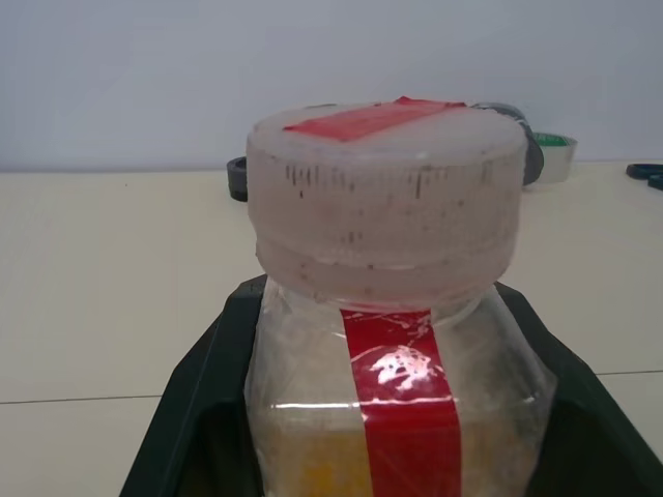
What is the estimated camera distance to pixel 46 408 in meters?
0.209

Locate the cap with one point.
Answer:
[386, 197]

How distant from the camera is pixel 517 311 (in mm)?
72

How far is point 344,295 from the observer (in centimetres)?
6.1

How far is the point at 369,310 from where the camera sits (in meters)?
0.062

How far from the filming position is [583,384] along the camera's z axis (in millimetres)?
65

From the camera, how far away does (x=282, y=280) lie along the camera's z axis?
6.3 centimetres

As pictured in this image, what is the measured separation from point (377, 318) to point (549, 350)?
0.102 feet

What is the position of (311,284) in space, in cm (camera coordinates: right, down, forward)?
(-0.3, 0.5, 6.2)

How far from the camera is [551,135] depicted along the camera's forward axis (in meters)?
0.542

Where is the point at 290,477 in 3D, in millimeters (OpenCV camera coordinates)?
(-6, 34, 62)

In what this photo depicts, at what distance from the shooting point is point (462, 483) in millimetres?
63
